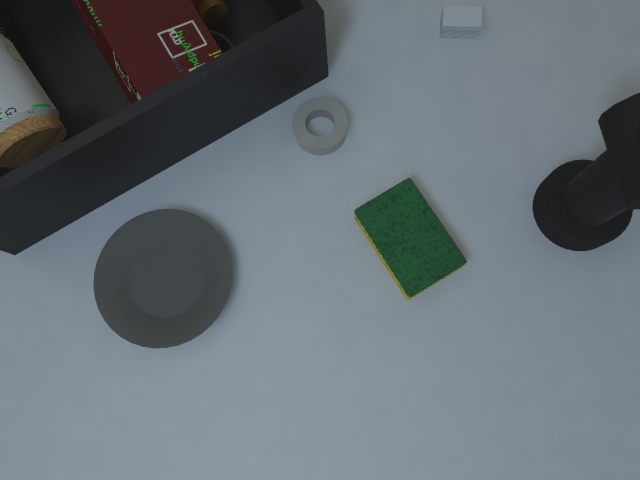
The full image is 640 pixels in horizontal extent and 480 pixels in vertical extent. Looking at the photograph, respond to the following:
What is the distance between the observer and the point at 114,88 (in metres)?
0.651

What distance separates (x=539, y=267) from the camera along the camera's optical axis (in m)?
0.582

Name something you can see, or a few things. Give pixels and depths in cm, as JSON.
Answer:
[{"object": "sponge", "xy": [409, 238], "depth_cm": 56.8}]

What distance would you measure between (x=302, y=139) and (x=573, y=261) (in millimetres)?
311

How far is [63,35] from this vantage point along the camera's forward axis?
67.1 centimetres

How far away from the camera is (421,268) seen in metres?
0.561

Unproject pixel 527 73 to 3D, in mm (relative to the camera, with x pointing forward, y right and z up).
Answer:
(632, 233, 187)

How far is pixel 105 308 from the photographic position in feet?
1.900

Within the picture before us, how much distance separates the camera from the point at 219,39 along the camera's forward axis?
0.637m

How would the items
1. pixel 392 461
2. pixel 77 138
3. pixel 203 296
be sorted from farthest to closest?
pixel 203 296 → pixel 392 461 → pixel 77 138

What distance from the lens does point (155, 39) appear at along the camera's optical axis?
21.41 inches

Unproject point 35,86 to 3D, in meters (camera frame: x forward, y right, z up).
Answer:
(0.538, -0.272, 0.147)

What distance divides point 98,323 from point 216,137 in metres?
0.237

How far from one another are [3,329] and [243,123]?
33.8cm

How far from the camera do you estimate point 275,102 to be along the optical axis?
630 mm

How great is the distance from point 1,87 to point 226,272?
0.268 m

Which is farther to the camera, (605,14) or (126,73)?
(605,14)

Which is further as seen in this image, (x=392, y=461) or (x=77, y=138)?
(x=392, y=461)
